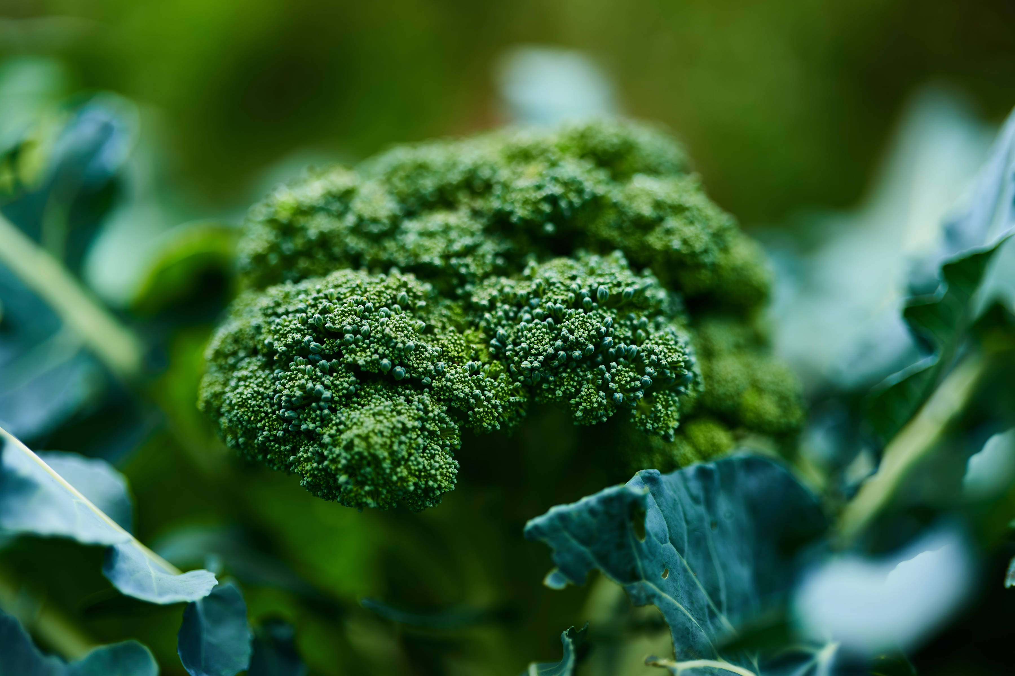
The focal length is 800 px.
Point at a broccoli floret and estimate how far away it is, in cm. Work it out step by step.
Pixel: (488, 308)
Edges: (208, 349), (764, 276)
Span in pixels = √((764 - 208)² + (349 - 276)²) = 561 px
True span ≈ 11.5 cm
Distance from the camera = focal length · true span / span in pixels = 800 · 11.5 / 561 = 16.4 cm
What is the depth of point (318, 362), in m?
0.151
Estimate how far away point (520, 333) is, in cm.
15.5
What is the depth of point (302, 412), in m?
0.150
